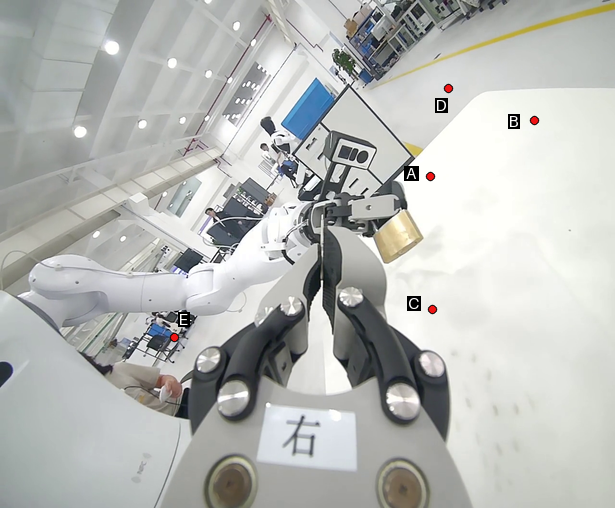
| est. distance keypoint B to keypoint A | 0.18 m |
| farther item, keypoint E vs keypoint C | Keypoint E |
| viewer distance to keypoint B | 0.34 m |
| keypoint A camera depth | 0.49 m |
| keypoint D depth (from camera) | 2.46 m |
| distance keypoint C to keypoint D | 3.05 m |
